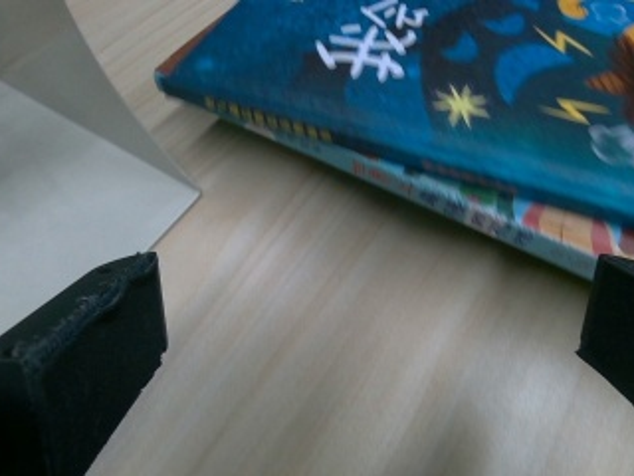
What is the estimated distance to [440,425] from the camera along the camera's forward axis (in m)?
0.13

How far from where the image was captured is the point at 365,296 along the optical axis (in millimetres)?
152

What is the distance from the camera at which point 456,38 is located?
0.16 metres

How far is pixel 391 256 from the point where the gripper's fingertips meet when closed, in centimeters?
4.8

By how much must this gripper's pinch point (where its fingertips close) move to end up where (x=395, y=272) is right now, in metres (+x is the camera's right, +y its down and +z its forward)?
(0.014, 0.005, 0.043)

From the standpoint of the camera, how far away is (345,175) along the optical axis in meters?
0.18

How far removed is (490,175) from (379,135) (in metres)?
0.04

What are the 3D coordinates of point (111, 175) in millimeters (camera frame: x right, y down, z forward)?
(-86, -26, 184)

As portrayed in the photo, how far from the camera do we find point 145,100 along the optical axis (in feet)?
0.69

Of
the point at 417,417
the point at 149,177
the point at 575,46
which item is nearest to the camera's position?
the point at 417,417

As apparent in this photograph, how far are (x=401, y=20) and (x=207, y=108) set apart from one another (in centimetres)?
8.2

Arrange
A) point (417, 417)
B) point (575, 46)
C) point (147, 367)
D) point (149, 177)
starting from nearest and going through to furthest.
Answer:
point (147, 367)
point (417, 417)
point (575, 46)
point (149, 177)

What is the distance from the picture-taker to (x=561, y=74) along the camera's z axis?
0.474ft

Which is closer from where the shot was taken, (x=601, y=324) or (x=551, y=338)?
(x=601, y=324)

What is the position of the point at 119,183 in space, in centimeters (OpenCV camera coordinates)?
(-8.2, -2.3, 18.2)

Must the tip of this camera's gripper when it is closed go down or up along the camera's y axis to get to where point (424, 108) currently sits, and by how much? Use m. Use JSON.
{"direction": "up", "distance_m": 0.050}

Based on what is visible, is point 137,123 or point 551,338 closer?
point 551,338

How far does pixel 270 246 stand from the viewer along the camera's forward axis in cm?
16.4

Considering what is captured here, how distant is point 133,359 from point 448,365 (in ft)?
0.33

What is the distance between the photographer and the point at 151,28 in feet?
0.79

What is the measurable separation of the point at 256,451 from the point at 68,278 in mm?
93

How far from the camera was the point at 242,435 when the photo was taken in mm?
131

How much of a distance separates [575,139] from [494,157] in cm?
2.7

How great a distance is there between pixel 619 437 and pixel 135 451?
14.5 cm

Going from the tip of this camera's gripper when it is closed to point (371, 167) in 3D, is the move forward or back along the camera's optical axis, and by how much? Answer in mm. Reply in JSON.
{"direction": "forward", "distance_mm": 26}

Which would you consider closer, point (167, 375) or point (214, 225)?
point (167, 375)

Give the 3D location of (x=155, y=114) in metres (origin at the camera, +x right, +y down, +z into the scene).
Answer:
(-0.076, -0.058, 0.205)
